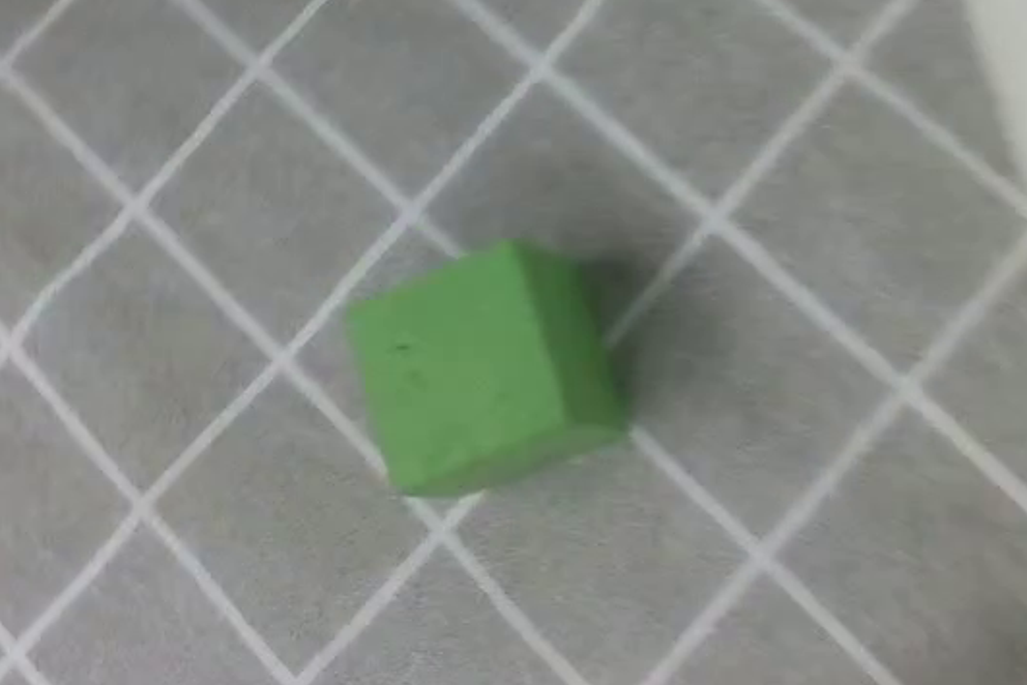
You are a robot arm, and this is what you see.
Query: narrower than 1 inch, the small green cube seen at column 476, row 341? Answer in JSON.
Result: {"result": false}
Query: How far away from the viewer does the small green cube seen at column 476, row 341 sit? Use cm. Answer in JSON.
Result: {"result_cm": 30.7}
